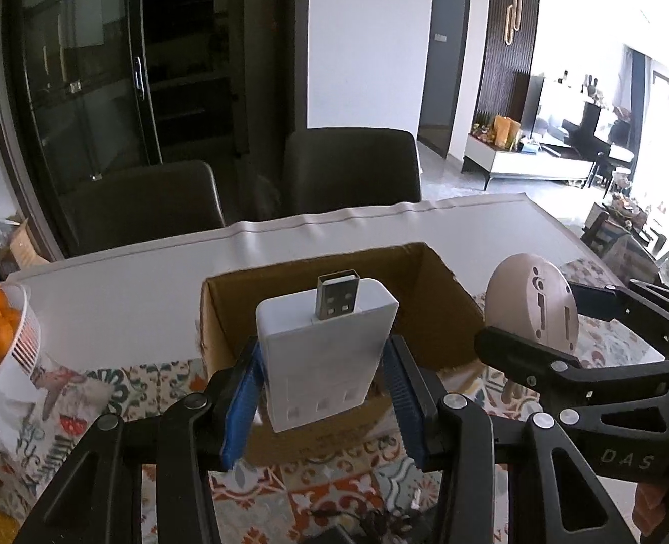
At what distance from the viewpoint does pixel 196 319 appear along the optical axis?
1.390 feet

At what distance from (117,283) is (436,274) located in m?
0.523

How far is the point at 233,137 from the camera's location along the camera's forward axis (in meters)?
1.483

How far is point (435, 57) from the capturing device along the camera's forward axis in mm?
2946

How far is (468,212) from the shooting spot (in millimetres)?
690

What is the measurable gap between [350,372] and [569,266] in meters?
0.701

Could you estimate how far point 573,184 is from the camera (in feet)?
9.301

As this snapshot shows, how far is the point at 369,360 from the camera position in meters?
0.113

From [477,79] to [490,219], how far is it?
231.7 centimetres

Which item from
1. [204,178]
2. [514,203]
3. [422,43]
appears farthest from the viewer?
[422,43]

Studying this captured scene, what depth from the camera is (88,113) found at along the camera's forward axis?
953 millimetres

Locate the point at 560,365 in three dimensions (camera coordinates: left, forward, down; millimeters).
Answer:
(-85, 90, 35)

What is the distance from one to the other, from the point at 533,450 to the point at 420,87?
1.649 meters

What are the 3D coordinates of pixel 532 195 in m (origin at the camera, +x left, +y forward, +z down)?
(-1.874, 2.429, -0.710)

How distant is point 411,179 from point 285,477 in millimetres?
787

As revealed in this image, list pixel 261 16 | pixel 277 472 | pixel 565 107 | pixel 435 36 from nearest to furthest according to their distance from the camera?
1. pixel 277 472
2. pixel 261 16
3. pixel 565 107
4. pixel 435 36

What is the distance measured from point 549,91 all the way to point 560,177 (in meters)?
0.945

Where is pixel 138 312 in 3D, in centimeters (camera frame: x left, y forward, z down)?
(31.4, 42.3, 6.6)

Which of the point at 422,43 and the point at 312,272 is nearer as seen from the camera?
the point at 312,272

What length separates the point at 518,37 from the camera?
5.954 ft

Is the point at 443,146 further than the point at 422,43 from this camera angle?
Yes

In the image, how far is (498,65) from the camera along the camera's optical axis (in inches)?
79.33

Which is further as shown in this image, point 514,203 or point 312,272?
point 514,203
